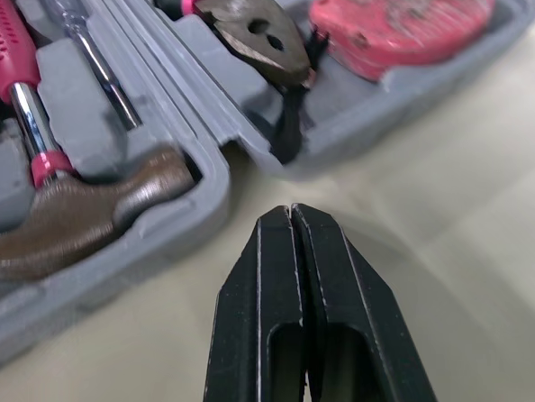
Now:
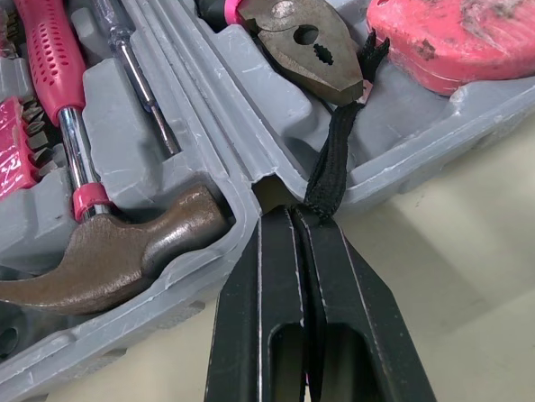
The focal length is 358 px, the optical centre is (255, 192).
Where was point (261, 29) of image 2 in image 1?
[217, 20]
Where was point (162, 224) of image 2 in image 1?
[132, 182]
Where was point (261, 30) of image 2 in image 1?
[217, 20]
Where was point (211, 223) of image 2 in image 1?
[180, 178]
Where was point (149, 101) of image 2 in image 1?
[108, 80]
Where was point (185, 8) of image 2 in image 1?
out of view
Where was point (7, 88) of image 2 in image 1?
out of view
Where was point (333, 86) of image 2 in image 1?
[285, 68]
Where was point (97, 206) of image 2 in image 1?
[59, 172]
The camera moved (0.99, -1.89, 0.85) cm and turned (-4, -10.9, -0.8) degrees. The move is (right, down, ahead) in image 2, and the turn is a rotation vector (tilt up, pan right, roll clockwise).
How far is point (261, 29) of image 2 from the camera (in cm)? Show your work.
In image 1: (217, 20)
Lens distortion: small
Corrected for the turn = (217, 20) rotated by (4, 10.9, 0.8) degrees = (288, -12)
Disparity in y = -12 - 29 = -41 px
Pixels from centre = -12 - 192 = -204 px
Depth = (focal length · move down - pixels from centre · move ahead) / disparity = (358 · (-1.89) - (-204) · 0.85) / (-41) = (-676.62 - (-173.4)) / (-41) = -503.22 / (-41) = 12.3 cm
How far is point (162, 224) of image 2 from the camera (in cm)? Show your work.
In image 1: (132, 182)
Lens distortion: small
Corrected for the turn = (132, 182) rotated by (4, 10.9, 0.8) degrees = (204, 157)
Disparity in y = 157 - 224 = -67 px
Pixels from centre = 157 - 192 = -35 px
Depth = (focal length · move down - pixels from centre · move ahead) / disparity = (358 · (-1.89) - (-35) · 0.85) / (-67) = (-676.62 - (-29.75)) / (-67) = -646.87 / (-67) = 9.7 cm
